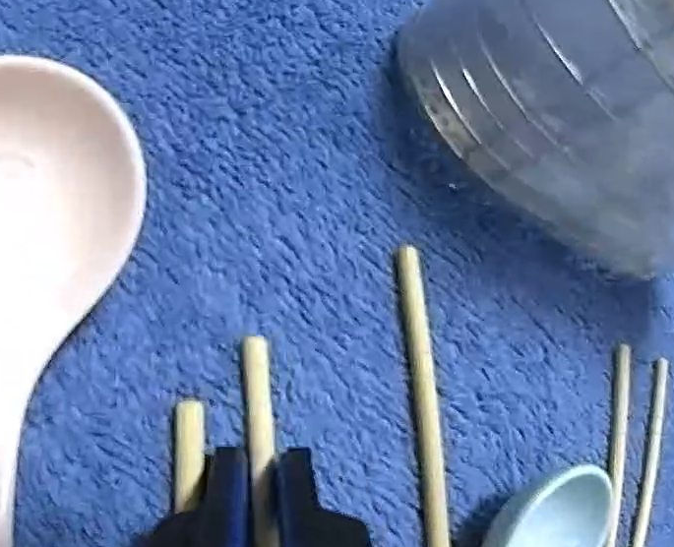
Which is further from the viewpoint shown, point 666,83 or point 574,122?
point 574,122

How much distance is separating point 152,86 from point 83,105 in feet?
0.120

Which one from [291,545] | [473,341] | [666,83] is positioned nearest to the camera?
[291,545]

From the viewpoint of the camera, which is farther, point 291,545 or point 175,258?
point 175,258

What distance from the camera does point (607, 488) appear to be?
0.146 meters

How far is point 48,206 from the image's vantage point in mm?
103

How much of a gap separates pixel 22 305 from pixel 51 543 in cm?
4.5

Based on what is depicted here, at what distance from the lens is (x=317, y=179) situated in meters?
0.154

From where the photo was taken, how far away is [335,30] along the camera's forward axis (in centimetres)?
17.5

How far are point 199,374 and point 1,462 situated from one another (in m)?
0.046

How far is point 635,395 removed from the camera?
8.40 inches

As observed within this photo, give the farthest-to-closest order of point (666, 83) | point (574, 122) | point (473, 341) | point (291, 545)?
point (473, 341)
point (574, 122)
point (666, 83)
point (291, 545)

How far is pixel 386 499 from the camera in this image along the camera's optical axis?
139mm

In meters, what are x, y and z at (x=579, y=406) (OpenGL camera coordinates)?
(0.083, -0.044, -0.190)

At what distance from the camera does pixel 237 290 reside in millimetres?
132

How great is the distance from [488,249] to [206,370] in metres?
0.100

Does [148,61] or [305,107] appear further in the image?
[305,107]

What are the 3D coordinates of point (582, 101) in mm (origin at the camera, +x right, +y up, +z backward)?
(63, 44, -141)

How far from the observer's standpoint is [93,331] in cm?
11.2

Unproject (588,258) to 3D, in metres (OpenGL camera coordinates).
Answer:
(0.093, 0.006, -0.209)

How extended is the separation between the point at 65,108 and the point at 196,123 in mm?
42

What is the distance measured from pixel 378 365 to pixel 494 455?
0.047 meters

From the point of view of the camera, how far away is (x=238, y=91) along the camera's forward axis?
0.488ft
